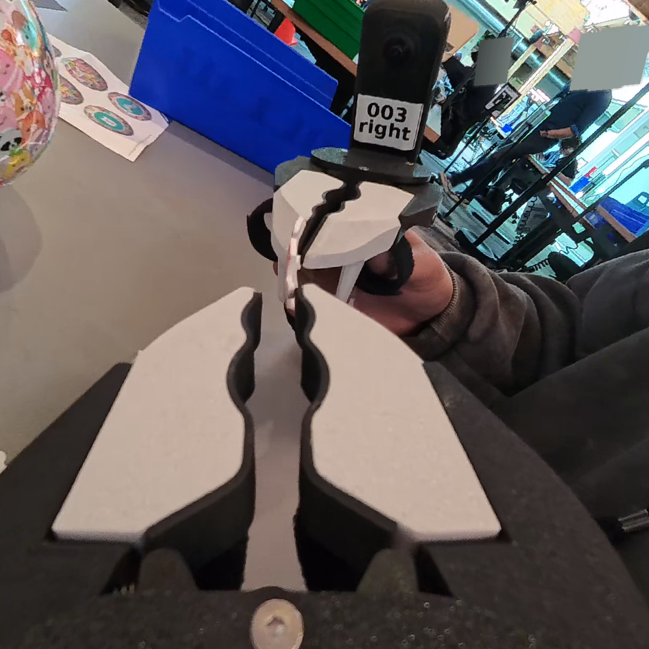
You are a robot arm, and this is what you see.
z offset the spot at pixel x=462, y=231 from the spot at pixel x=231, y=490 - 3.809 m.
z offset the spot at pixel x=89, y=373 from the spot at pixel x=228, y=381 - 0.136 m.
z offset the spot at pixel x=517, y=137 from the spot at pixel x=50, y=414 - 3.784 m.
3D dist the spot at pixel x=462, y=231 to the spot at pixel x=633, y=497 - 3.835 m.
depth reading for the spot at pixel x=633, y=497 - 0.272 m.
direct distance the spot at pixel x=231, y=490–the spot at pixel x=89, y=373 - 0.192 m.
